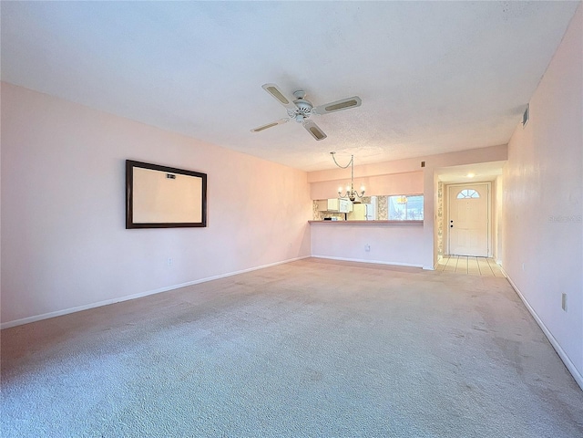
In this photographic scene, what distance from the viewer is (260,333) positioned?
2.36m

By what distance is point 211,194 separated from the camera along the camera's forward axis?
14.8 ft

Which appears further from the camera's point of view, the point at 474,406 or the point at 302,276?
the point at 302,276

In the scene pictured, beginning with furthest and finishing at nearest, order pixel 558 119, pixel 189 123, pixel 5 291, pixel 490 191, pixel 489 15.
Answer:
pixel 490 191 > pixel 189 123 > pixel 5 291 > pixel 558 119 > pixel 489 15

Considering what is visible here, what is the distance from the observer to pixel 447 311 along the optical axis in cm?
289

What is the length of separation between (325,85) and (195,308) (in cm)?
290

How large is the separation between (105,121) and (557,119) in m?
4.68

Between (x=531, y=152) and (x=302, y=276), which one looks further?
(x=302, y=276)

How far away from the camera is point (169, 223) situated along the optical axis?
3859 millimetres

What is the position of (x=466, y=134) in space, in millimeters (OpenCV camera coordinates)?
(2765, -1329, 4000)

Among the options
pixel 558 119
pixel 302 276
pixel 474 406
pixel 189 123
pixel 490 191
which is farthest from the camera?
pixel 490 191

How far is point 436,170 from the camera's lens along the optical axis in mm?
5355

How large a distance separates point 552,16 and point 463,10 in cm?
63

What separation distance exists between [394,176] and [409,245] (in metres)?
1.62

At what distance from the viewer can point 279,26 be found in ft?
5.90

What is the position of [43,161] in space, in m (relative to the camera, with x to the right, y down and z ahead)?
(-2.70, -0.62, 2.76)

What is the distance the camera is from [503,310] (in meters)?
2.91

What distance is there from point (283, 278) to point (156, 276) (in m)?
2.04

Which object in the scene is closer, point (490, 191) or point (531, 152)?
point (531, 152)

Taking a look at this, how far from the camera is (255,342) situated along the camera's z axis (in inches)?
86.1

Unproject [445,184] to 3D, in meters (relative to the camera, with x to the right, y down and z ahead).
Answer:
(4.52, -1.00, 7.43)

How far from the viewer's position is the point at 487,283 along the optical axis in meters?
4.17

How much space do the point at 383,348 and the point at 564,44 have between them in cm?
268
